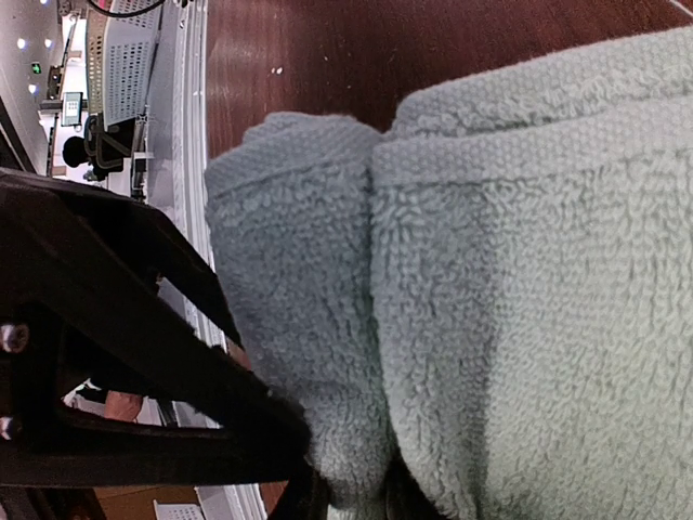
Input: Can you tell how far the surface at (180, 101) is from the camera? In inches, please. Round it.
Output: 12 in
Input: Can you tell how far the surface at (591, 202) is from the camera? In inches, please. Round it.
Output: 2 in
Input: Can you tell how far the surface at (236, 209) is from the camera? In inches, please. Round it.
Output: 3 in
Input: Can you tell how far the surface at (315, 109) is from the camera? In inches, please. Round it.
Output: 5 in
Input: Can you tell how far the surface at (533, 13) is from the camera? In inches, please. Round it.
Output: 2 in
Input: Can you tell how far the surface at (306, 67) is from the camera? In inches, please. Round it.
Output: 5 in
